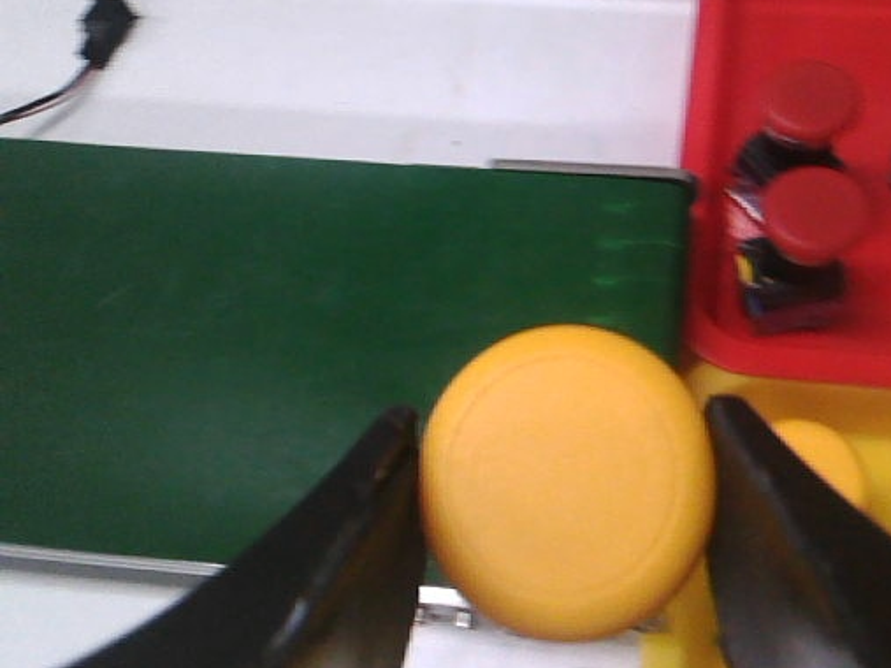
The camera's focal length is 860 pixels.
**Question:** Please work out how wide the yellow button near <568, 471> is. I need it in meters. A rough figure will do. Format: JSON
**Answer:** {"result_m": 0.03}

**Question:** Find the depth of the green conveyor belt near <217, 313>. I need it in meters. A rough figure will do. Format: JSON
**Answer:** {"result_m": 0.31}

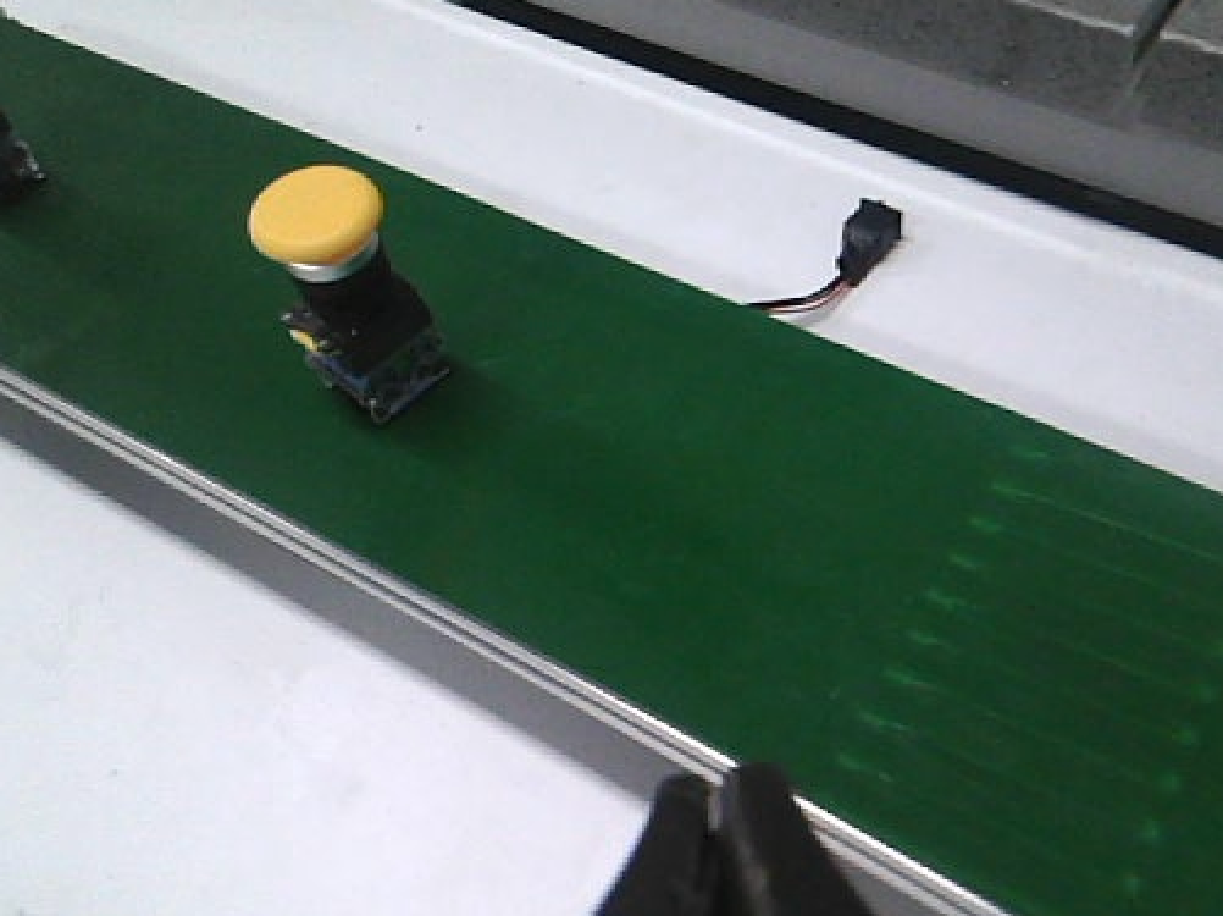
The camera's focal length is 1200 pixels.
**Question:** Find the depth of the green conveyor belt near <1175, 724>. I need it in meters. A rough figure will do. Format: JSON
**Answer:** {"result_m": 0.32}

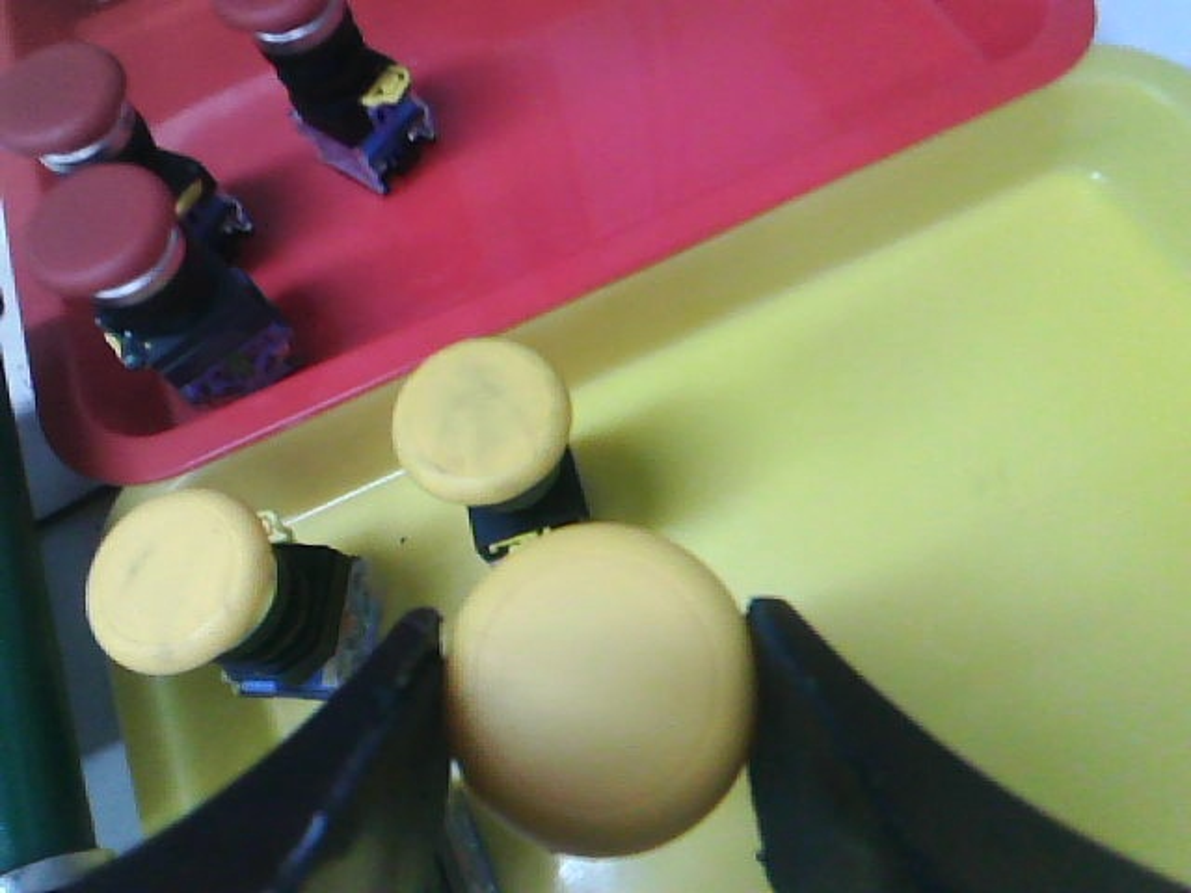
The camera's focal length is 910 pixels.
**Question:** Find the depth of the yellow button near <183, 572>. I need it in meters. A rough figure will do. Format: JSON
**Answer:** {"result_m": 0.19}

